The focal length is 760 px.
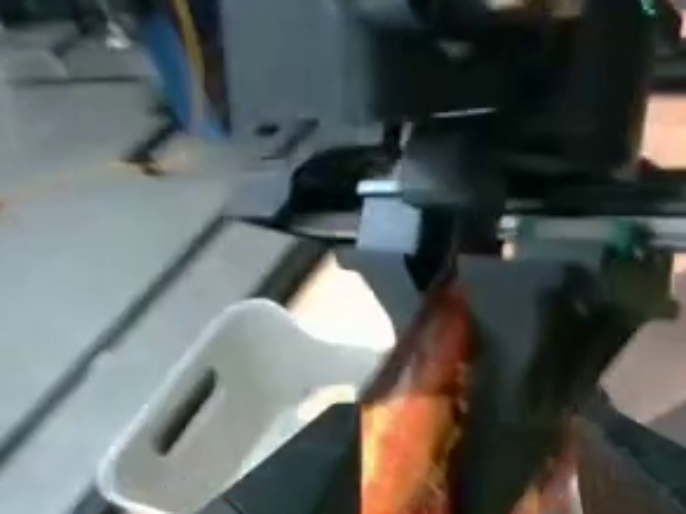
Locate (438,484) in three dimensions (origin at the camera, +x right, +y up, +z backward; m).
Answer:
(0.022, -0.052, -0.170)

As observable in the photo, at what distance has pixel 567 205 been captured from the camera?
0.172 m

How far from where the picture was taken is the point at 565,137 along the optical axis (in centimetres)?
16.8

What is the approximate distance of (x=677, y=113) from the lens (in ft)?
2.023

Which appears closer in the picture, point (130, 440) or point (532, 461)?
point (532, 461)

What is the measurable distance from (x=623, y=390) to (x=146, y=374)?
1673 mm

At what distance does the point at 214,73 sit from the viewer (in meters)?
2.873

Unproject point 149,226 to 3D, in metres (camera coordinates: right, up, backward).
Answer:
(-0.637, 0.097, -2.568)

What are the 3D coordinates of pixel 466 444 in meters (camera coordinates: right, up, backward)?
(0.029, -0.044, -0.176)

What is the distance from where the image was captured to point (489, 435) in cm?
17.3

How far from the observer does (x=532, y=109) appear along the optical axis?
0.167 meters

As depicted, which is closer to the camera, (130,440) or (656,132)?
(130,440)

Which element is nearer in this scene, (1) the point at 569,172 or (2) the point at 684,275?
(1) the point at 569,172

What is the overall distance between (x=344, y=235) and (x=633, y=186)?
9.1 centimetres

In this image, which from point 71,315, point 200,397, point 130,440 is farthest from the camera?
point 71,315

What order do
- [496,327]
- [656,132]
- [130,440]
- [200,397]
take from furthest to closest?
1. [656,132]
2. [200,397]
3. [130,440]
4. [496,327]

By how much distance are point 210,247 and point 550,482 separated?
2.210 m

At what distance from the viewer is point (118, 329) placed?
213.2 cm

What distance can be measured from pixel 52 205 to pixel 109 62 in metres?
1.384

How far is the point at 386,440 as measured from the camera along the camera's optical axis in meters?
0.162

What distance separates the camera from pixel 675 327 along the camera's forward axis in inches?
16.87

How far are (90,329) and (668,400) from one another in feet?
6.521
